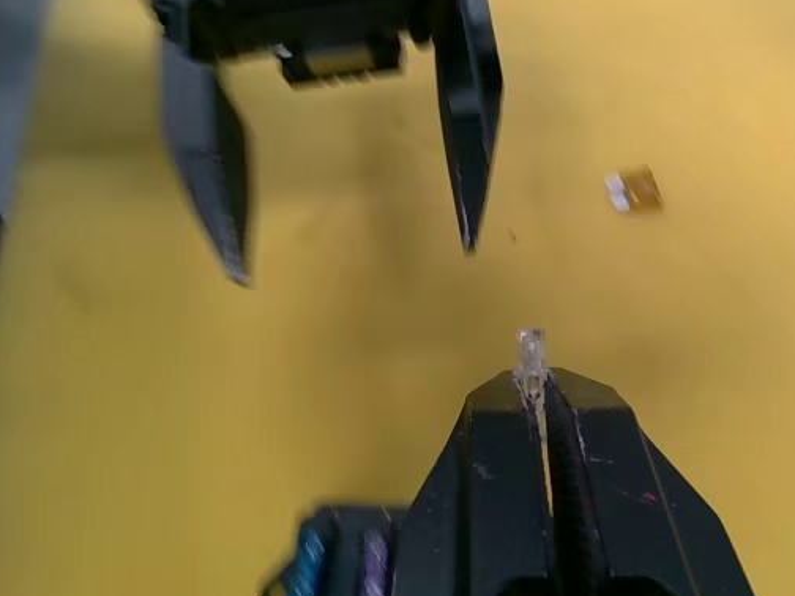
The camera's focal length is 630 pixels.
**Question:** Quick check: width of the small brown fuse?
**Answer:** ~2.1 cm

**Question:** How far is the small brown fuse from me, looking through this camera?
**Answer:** ~25.2 cm

